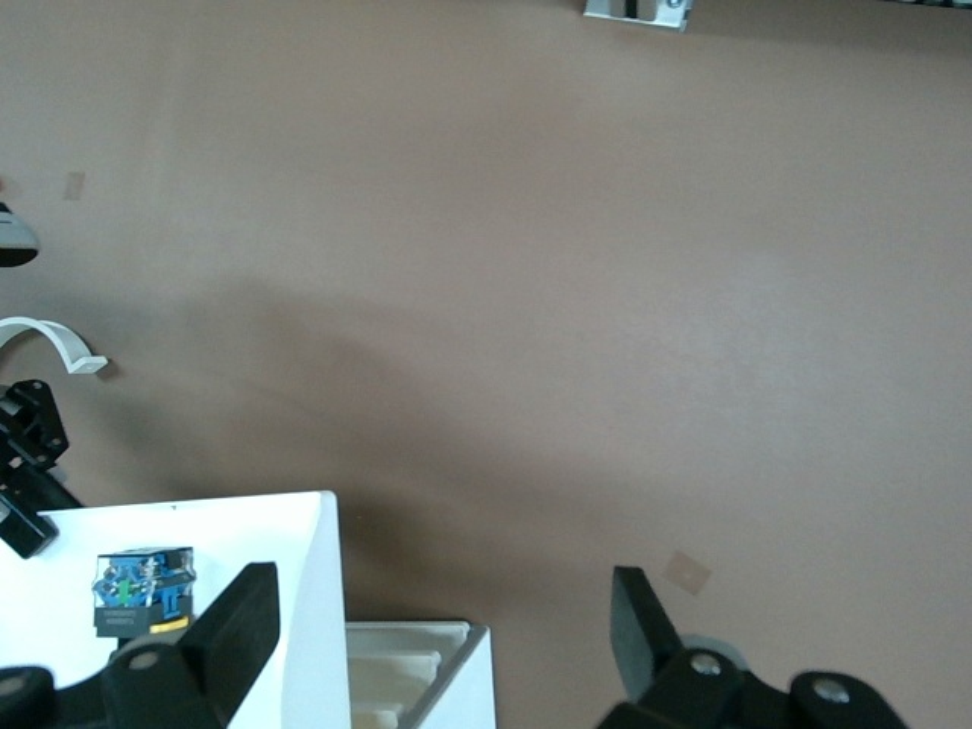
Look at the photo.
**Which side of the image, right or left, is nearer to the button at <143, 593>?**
Left.

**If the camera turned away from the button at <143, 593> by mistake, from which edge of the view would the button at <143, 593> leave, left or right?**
Left.

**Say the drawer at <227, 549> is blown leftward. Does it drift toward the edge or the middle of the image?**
The edge.

